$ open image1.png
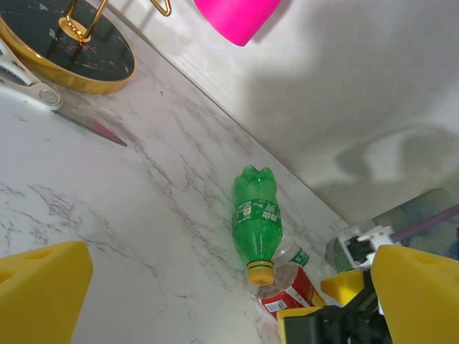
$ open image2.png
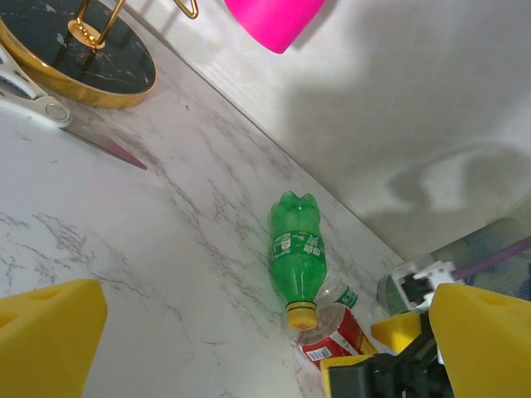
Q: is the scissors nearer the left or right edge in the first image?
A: left
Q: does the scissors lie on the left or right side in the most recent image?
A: left
